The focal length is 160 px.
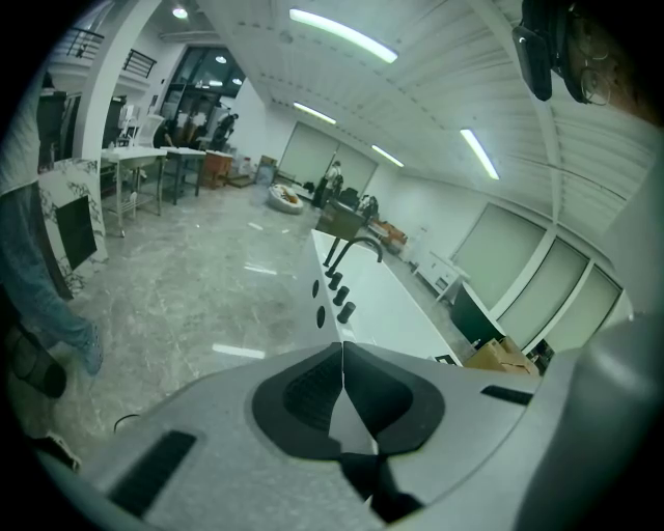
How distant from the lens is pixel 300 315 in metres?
1.048

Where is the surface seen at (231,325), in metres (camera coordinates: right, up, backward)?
(-0.683, -0.398, -0.879)

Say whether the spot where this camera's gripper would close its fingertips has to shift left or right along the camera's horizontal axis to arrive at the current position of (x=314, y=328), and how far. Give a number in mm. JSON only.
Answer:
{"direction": "left", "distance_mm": 116}

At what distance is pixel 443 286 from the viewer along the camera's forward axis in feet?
9.336

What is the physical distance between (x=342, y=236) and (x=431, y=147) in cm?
299.1

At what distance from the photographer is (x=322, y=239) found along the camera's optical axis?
1.390 metres

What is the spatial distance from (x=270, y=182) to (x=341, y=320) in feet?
18.070

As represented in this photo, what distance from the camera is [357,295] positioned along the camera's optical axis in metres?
1.551

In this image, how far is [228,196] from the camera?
2.658 m

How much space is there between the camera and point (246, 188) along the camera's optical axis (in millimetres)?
3657

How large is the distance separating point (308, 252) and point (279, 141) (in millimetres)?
5520

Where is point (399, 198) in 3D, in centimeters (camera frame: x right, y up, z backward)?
(232.1, 241.0, -525.3)

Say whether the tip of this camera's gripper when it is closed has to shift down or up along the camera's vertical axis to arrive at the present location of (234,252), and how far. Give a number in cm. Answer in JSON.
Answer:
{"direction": "up", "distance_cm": 17.8}

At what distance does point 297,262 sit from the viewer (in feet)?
6.023

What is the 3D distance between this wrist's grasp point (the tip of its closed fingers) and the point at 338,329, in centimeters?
48.9

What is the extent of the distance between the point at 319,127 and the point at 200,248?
5757 millimetres

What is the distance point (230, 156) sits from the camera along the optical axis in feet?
8.867

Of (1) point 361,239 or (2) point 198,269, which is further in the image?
(2) point 198,269

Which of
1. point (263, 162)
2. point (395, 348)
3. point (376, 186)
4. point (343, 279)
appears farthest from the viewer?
point (376, 186)

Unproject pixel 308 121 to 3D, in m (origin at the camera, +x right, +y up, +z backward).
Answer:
(-0.966, 5.001, -4.323)

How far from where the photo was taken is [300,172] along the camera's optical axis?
17.005ft

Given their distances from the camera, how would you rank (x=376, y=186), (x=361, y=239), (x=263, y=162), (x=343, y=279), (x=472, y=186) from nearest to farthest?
(x=361, y=239) → (x=343, y=279) → (x=472, y=186) → (x=263, y=162) → (x=376, y=186)

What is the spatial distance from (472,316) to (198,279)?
345.9 cm

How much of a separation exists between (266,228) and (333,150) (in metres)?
4.718

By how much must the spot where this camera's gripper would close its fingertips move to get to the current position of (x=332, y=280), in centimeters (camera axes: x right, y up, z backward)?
(-2.6, -2.4, -64.0)

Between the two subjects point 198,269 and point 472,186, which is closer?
point 198,269

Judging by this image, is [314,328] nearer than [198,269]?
Yes
